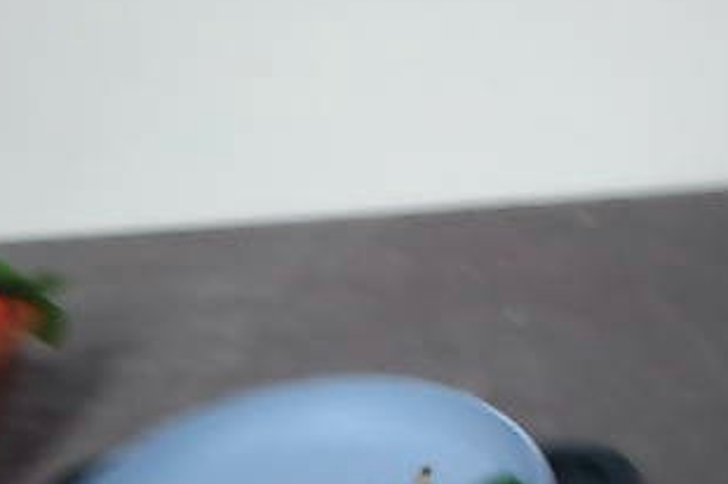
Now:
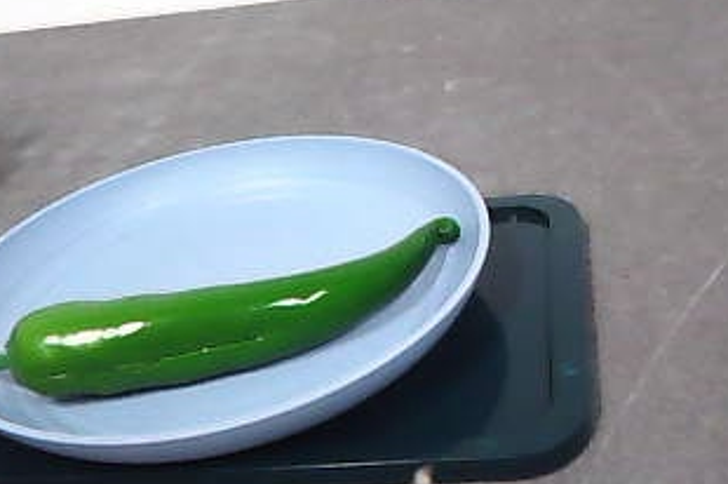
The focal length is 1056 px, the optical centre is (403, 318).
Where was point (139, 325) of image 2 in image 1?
out of view
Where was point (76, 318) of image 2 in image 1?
out of view
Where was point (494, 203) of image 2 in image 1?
[553, 451]
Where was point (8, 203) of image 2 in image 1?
[100, 418]
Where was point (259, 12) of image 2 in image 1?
[336, 227]
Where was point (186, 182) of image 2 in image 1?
[267, 416]
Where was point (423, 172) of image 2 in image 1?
[488, 426]
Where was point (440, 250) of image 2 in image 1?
out of view
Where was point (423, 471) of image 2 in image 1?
out of view
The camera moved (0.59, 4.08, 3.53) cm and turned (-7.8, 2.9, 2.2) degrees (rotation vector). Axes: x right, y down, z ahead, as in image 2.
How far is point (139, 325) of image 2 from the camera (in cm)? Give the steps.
In image 1: out of view, so can't triangulate
Depth ≈ 34.8 cm
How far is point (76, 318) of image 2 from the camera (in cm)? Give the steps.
In image 1: out of view, so can't triangulate
Depth ≈ 35.1 cm
